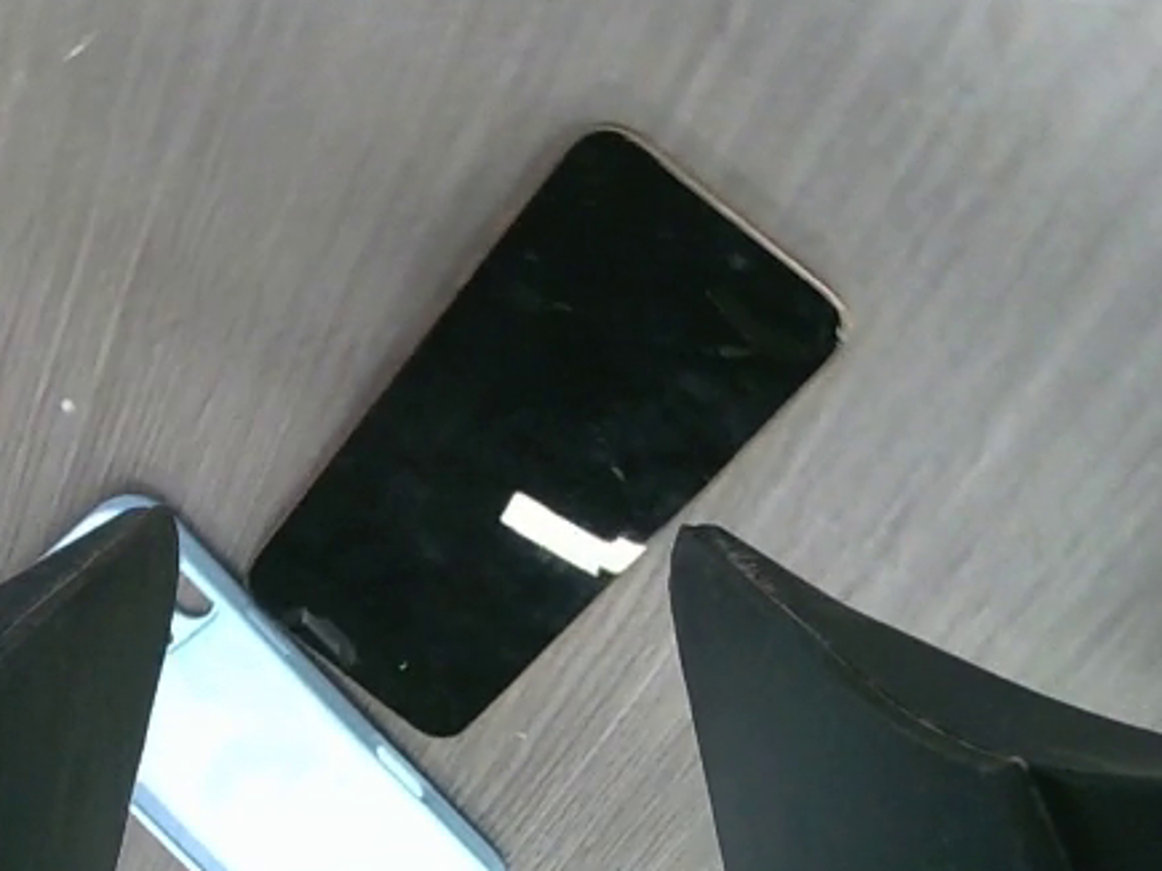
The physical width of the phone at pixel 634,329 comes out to 7.3cm.
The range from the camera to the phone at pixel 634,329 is 24.1cm.
